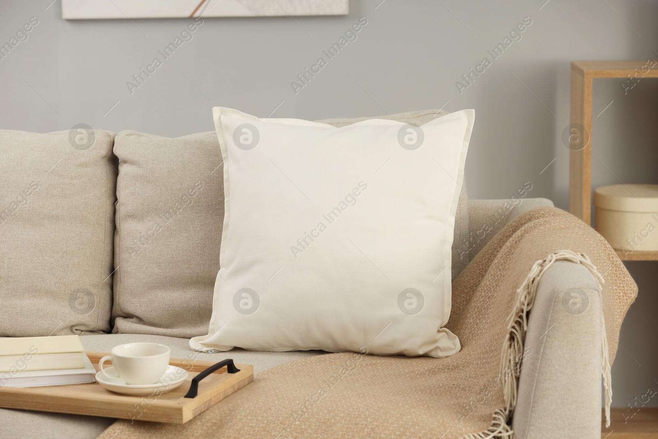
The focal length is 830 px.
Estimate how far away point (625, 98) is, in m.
2.256
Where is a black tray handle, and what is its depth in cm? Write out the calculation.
Pixel: (207, 372)
Edges: (185, 394), (232, 361)
Apparent size = sqrt((232 - 185)^2 + (394 - 361)^2) = 57 px
Actual size ≈ 9.3 cm
Depth = focal length * actual size / apparent size = 830 * 9.3 / 57 = 135.4 cm
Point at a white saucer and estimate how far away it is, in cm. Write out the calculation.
Pixel: (156, 388)
Edges: (98, 383), (184, 380)
Apparent size = sqrt((184 - 98)^2 + (383 - 380)^2) = 86 px
Actual size ≈ 13.5 cm
Depth = focal length * actual size / apparent size = 830 * 13.5 / 86 = 130.3 cm
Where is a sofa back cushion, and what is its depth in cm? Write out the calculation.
Pixel: (166, 233)
Edges: (162, 334), (172, 139)
Apparent size = sqrt((172 - 162)^2 + (334 - 139)^2) = 195 px
Actual size ≈ 41.3 cm
Depth = focal length * actual size / apparent size = 830 * 41.3 / 195 = 175.8 cm
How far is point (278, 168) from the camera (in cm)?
158.4
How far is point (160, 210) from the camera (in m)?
1.752
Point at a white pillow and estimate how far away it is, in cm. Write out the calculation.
Pixel: (336, 235)
Edges: (190, 340), (472, 123)
Apparent size = sqrt((472 - 190)^2 + (340 - 123)^2) = 356 px
Actual size ≈ 66.6 cm
Depth = focal length * actual size / apparent size = 830 * 66.6 / 356 = 155.3 cm
